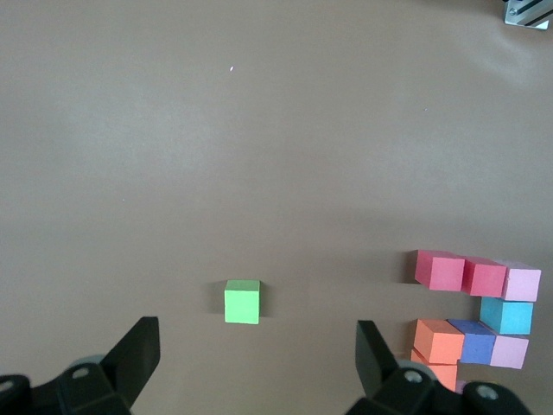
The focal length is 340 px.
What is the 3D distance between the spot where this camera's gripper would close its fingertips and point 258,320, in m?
0.508

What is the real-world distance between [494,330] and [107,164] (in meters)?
0.780

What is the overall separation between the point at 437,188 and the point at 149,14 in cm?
60.6

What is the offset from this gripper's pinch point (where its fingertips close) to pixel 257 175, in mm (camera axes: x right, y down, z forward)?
(-30, -128, 450)

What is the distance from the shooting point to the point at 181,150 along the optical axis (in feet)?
1.977

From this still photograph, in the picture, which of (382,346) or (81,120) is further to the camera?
(81,120)

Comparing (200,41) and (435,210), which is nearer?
(200,41)

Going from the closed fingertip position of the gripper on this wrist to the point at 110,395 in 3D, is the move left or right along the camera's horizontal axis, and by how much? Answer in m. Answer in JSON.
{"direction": "left", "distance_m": 0.034}

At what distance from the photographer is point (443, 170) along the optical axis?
0.631m

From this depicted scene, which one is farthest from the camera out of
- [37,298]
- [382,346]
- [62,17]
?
[37,298]

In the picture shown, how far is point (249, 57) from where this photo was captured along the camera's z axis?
58.9 cm

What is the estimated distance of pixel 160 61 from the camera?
58.2 cm

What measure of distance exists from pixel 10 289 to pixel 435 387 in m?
0.758

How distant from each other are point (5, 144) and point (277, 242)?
1.685 feet

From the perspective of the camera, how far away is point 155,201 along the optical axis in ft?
2.006

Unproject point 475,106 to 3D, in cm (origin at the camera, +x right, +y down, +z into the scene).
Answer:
(36.6, -19.5, 61.9)

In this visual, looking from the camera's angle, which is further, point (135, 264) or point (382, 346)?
point (135, 264)

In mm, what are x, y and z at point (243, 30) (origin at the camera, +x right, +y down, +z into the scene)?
(-63, -316, 583)

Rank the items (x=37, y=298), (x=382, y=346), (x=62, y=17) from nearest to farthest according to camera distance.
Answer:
1. (x=382, y=346)
2. (x=62, y=17)
3. (x=37, y=298)

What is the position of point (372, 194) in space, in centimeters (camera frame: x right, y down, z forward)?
(17.6, -3.2, 62.9)

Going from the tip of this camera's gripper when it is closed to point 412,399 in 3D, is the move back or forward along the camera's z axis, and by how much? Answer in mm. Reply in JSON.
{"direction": "back", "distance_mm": 70}

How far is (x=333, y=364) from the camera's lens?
0.667m

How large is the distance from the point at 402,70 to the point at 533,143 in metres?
0.292

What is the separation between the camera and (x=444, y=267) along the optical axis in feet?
1.918

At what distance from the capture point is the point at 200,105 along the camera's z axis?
0.595 meters

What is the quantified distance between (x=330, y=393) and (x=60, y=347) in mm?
535

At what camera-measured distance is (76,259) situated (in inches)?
24.30
